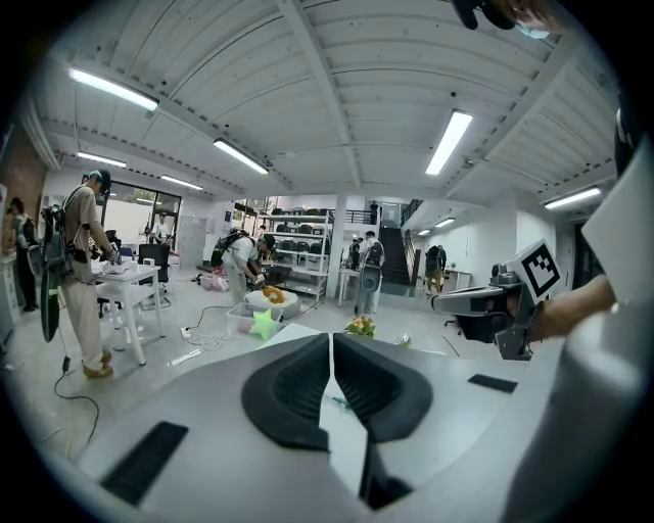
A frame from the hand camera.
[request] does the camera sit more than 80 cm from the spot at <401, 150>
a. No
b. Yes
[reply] b
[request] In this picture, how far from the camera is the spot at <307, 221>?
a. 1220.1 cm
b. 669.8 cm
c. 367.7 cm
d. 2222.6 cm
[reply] c
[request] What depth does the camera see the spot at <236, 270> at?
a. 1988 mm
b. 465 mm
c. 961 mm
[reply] a
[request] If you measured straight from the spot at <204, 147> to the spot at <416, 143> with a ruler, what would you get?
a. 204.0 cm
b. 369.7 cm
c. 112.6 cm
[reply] b
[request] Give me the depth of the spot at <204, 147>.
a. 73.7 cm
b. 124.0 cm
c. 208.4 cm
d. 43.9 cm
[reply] c
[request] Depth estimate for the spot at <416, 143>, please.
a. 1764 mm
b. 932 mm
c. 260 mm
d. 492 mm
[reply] a
